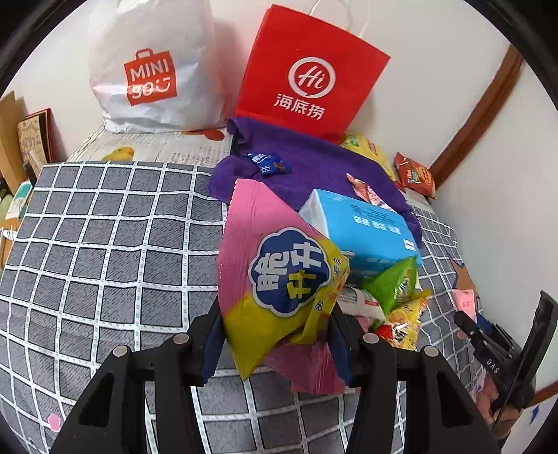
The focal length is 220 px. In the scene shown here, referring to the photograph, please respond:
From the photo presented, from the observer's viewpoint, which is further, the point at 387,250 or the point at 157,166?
the point at 157,166

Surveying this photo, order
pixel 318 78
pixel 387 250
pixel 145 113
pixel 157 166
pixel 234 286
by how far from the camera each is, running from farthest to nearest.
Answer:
pixel 318 78, pixel 145 113, pixel 157 166, pixel 387 250, pixel 234 286

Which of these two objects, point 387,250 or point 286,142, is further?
point 286,142

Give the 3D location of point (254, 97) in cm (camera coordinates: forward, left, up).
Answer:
(32.2, 3.6, 26.2)

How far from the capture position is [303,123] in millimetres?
371

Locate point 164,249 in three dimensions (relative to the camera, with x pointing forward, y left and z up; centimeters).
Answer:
(19.0, 10.8, -0.6)

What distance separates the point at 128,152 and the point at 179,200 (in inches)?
6.04

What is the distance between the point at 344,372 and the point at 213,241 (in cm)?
18.1

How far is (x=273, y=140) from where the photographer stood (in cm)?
37.7

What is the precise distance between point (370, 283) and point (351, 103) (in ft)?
1.10

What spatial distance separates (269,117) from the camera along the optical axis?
0.36 metres

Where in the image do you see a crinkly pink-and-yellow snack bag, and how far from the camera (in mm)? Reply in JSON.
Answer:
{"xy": [279, 279], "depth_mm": 88}

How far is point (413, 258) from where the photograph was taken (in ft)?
0.62

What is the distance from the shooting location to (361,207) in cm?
23.7

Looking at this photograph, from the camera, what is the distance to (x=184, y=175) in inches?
9.82

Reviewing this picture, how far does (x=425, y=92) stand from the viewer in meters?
0.36

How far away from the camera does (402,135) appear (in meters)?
0.50

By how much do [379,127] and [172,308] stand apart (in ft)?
2.03
